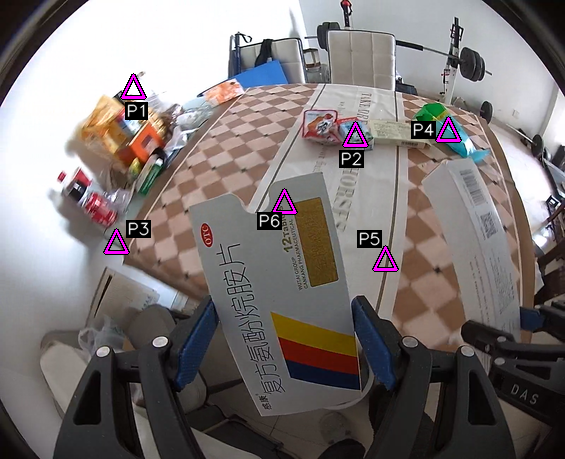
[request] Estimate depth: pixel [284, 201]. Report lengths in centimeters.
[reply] 12.0
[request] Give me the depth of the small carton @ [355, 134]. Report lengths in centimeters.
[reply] 38.5
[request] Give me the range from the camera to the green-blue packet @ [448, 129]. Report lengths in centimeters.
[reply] 32.1
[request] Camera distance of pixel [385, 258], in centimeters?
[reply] 29.3
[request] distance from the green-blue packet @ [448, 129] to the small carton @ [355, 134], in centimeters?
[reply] 22.3
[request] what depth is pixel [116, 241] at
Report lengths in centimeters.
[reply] 45.6
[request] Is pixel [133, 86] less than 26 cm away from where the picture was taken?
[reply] No.
